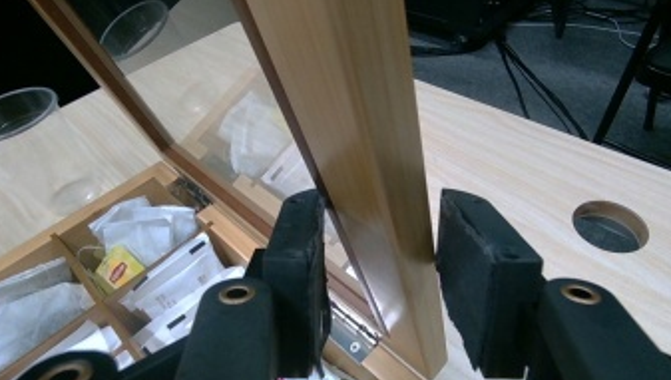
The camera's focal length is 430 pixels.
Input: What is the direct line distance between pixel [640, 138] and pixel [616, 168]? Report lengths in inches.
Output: 44.9 inches
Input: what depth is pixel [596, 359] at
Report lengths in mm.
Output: 52 millimeters
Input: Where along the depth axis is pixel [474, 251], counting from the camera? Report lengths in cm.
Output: 7.8 centimeters
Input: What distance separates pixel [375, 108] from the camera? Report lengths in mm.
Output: 71 millimeters
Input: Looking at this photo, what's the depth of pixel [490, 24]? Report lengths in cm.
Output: 168.1 centimeters
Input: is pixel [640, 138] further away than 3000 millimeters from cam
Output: no
